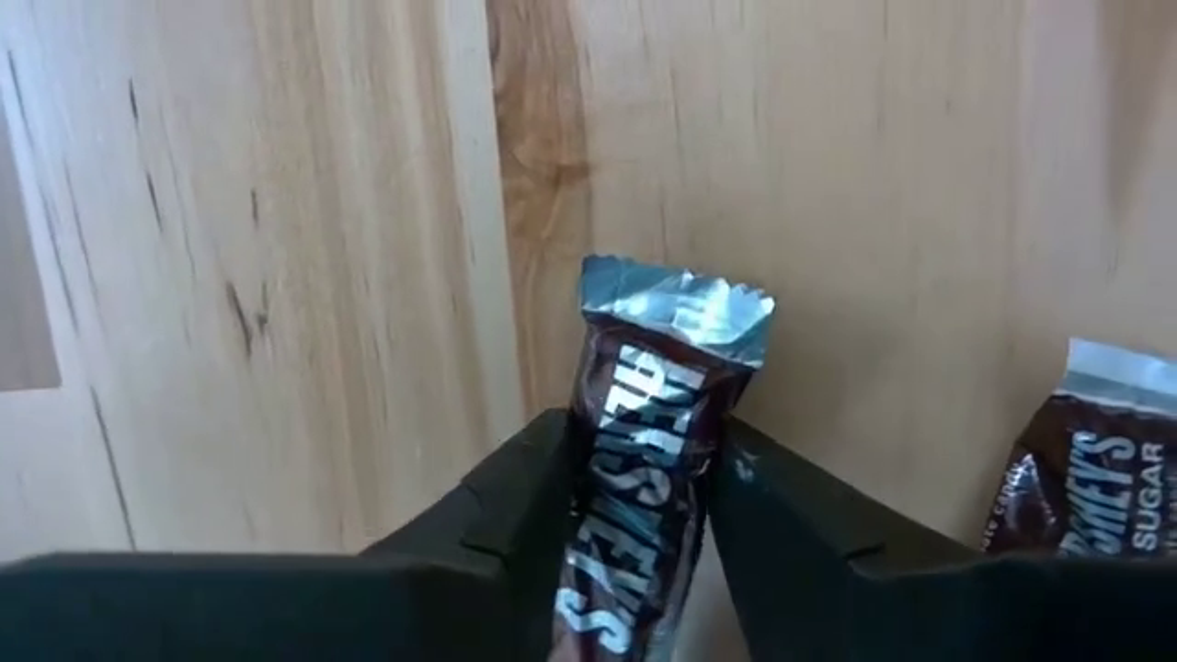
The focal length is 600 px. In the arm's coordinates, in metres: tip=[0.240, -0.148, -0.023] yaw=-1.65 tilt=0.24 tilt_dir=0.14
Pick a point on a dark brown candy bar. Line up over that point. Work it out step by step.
Dark brown candy bar: pixel (644, 394)
Spot straight below the gripper: (647, 439)
Error right in the image ≈ -0.001 m
Error up in the image ≈ 0.014 m
Image right, in the arm's axes = (cos(yaw), sin(yaw)) = (cos(-1.65), sin(-1.65)) = (-0.079, -0.997)
Image up, in the arm's axes = (-sin(yaw), cos(yaw)) = (0.997, -0.079)
Move = error right * image right + error up * image up = -0.001 * (-0.079, -0.997) + 0.014 * (0.997, -0.079) = (0.014, 0.000) m
Goal = tip + move = (0.240, -0.148) + (0.014, 0.000) = (0.254, -0.148) m
Length of the move = sqrt(0.014^2 + 0.000^2) = 0.014 m
Lined up already (within 0.02 m)? 0.014 < 0.02, so yes
